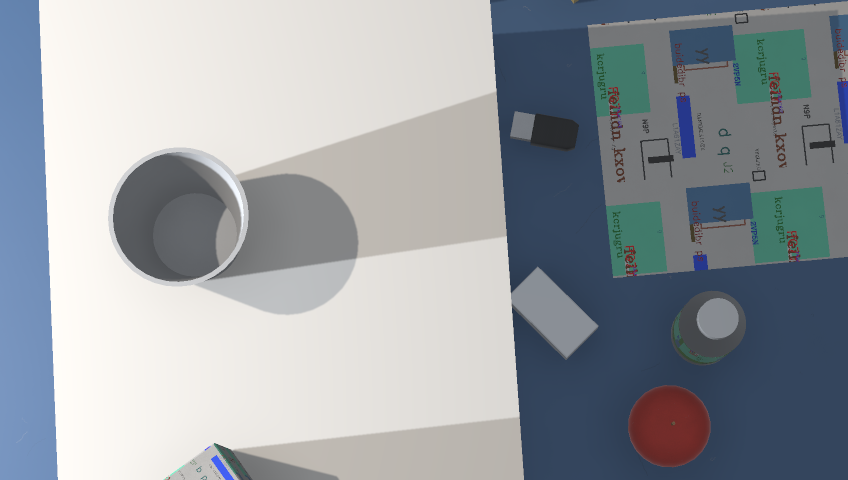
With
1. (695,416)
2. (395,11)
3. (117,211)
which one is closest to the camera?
(117,211)

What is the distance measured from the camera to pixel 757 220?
1735 mm

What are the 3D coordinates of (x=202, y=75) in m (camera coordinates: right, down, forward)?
(-0.146, -0.109, 1.418)

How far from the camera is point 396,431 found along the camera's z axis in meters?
1.381

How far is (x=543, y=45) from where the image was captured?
1761mm

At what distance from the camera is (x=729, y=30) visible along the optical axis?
1.758 metres

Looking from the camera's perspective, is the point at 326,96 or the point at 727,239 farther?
the point at 727,239

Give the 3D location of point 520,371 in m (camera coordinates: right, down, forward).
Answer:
(0.077, 0.105, 1.723)

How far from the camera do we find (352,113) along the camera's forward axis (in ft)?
4.631

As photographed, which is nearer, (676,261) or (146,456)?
(146,456)

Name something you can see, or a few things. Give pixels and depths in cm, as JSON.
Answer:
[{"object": "plug", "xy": [545, 131], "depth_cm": 173.3}, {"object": "box", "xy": [552, 313], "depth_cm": 170.6}]

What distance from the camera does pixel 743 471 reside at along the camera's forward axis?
170.6 cm

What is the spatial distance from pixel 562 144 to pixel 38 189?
42.9 cm

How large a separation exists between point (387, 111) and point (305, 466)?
23.8cm

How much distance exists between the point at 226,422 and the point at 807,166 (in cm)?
59.1

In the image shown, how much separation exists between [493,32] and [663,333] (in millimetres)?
283

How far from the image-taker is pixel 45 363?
5.691 feet

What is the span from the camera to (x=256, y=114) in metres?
1.413
